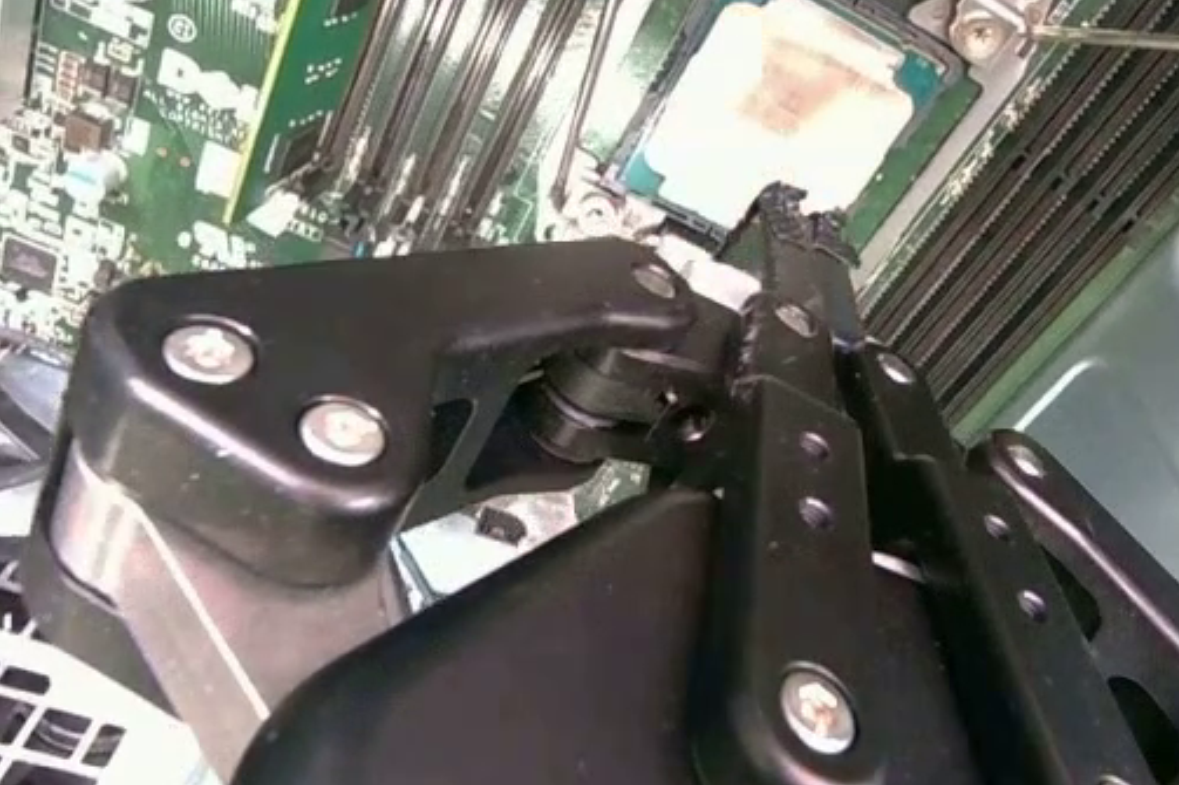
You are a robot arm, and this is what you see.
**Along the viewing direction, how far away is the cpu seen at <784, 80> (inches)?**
About 7.0 in.

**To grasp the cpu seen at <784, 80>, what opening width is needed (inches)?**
About 1.7 in.

